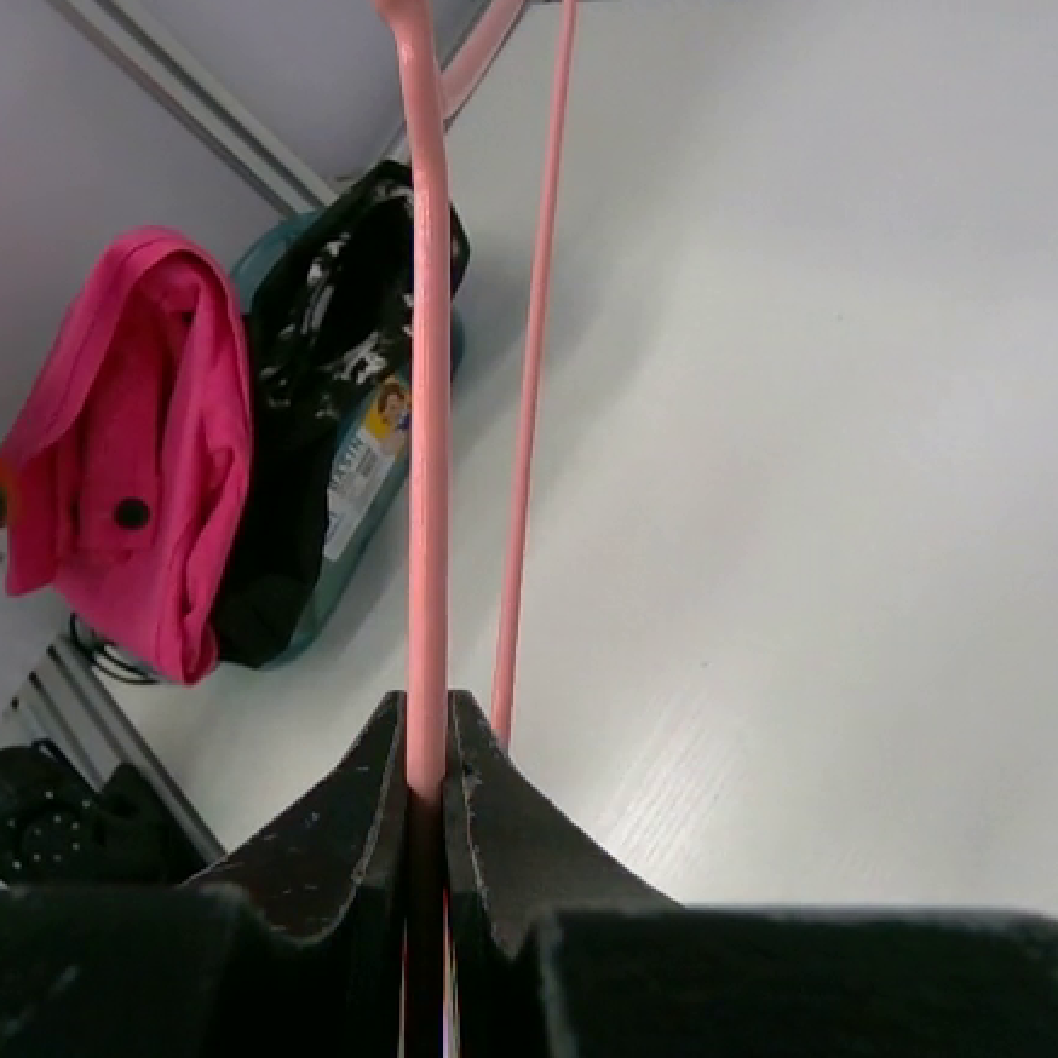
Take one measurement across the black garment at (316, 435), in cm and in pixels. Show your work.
True size ~ 26.5 cm
Edge pixels: (292, 636), (346, 194)
Size in pixels = sqrt((346 - 292)**2 + (636 - 194)**2) = 445 px
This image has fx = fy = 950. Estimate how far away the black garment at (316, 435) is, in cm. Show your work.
Distance = focal length * true size / size in pixels = 950 * 26.5 / 445 = 56.6 cm
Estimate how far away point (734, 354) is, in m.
0.549
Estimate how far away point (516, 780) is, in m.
0.106
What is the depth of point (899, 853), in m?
0.394
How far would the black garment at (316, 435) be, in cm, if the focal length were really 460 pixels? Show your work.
Distance = focal length * true size / size in pixels = 460 * 26.5 / 445 = 27.4 cm
